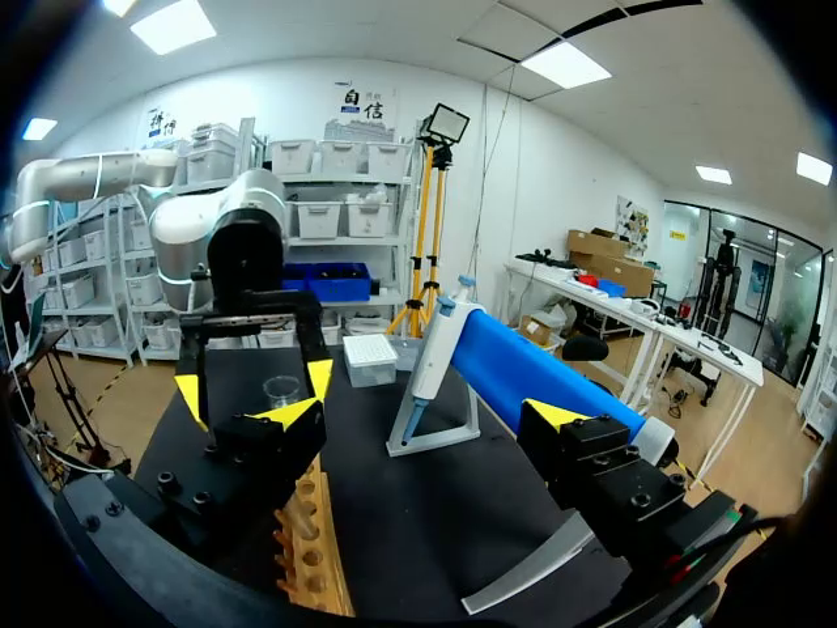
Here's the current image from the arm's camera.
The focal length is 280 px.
true width of the white tip box: 0.110m.
depth of the blue pipette: 0.290m.
